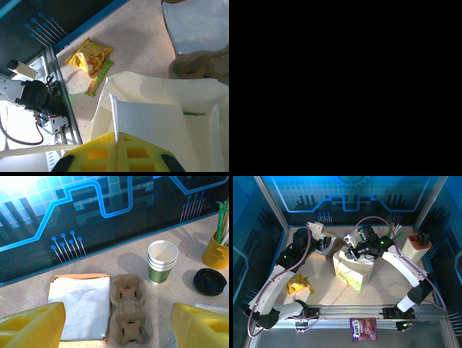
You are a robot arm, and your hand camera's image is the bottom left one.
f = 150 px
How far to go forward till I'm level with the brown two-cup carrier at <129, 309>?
Approximately 22 cm
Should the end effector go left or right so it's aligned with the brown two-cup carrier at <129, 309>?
Right
